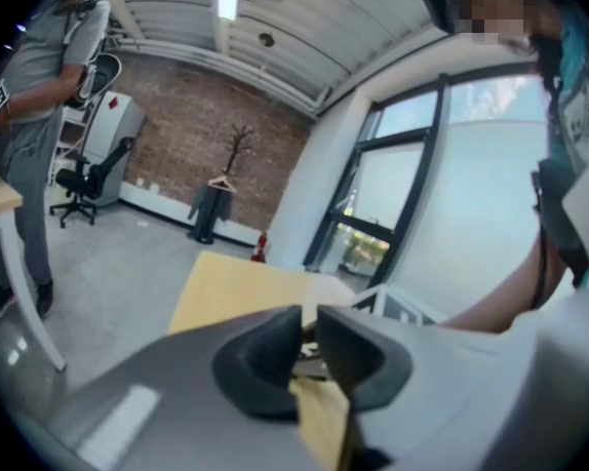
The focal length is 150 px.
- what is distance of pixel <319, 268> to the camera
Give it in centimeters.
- 193.3 cm
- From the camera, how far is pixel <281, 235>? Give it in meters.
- 2.104 m
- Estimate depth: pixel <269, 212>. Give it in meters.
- 2.759 m
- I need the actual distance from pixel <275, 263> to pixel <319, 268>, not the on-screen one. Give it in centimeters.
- 57.4 cm
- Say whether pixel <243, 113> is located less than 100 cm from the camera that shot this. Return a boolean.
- False
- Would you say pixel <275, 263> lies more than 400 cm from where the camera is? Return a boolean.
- False
